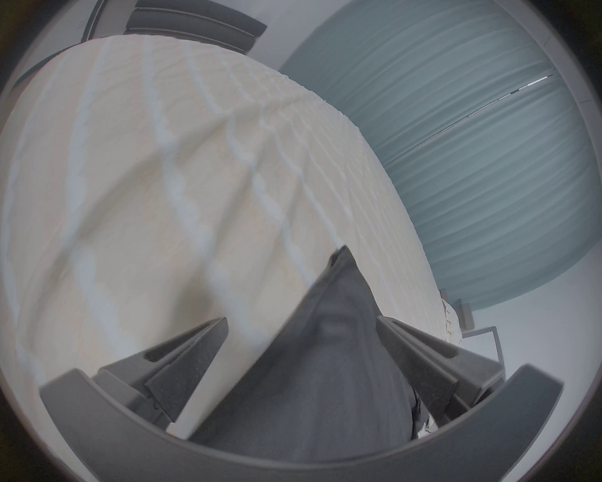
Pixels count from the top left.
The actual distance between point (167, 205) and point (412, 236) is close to 91.8 cm.
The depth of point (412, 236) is 73.0 cm.
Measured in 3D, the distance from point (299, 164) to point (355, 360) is 25.7 cm.
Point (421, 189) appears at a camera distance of 110.9 cm.
